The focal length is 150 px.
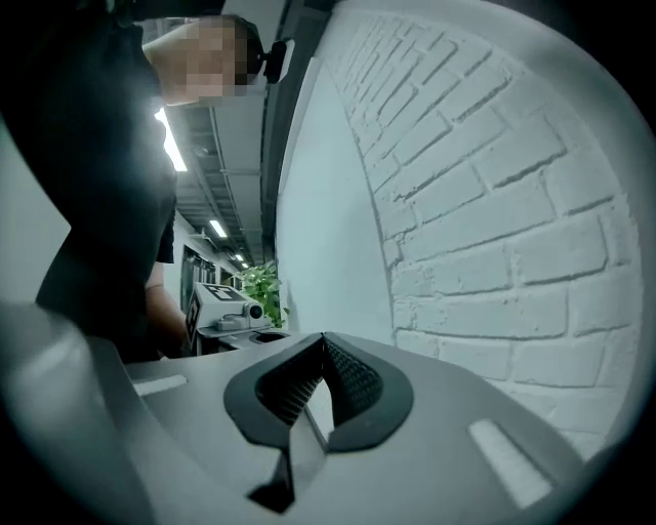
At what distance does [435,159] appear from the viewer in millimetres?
203

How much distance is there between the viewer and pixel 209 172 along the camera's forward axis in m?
1.889

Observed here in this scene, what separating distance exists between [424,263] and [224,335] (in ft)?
1.007

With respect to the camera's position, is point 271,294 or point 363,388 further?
point 271,294

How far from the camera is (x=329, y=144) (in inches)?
23.43

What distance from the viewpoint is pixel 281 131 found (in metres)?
1.511

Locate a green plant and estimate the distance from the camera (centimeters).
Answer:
(268, 276), 146.1 centimeters

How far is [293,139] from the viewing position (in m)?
1.261

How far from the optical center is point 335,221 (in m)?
0.572

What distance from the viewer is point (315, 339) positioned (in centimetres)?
9.7

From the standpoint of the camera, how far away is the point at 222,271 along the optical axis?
459.5cm

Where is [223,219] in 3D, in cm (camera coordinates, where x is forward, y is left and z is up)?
(318.4, 247.0, 94.4)

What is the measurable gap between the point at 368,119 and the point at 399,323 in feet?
1.752

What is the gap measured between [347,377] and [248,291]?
4.933 ft

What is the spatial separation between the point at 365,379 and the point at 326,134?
86.7cm

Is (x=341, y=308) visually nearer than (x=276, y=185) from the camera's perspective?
Yes

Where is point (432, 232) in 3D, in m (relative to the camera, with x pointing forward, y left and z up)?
(0.231, -0.173, 0.047)

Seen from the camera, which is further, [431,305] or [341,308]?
[341,308]
